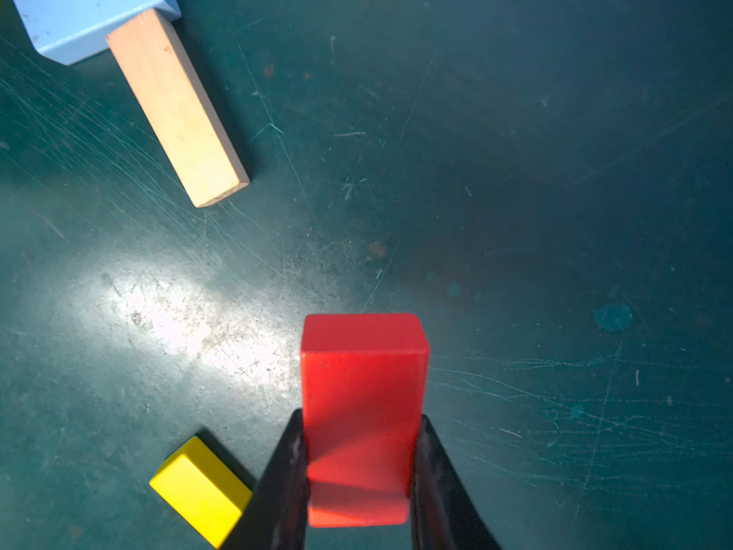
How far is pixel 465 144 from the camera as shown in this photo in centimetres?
15.3

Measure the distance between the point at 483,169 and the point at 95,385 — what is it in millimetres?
237

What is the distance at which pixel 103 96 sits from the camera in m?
0.137

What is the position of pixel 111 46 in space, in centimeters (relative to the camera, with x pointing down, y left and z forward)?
(-9.1, 10.9, 12.1)

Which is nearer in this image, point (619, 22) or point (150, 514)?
point (619, 22)

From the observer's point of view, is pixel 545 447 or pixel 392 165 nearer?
pixel 392 165

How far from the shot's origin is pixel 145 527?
0.185 m

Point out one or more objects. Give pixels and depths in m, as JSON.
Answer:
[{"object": "red block", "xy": [364, 420], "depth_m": 0.078}]

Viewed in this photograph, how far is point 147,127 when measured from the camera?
0.141 metres

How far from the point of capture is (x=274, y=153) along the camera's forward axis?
148 millimetres

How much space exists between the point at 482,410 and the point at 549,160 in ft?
0.420

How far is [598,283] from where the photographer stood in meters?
0.170

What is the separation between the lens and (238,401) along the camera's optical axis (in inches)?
6.76

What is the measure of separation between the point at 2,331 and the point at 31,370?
0.025 m

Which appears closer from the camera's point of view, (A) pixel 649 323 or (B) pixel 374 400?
(B) pixel 374 400

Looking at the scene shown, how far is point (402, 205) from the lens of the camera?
0.156 m

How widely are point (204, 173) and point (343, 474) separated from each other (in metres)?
0.124

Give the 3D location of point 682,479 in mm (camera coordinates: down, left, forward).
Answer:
(110, -182, 196)
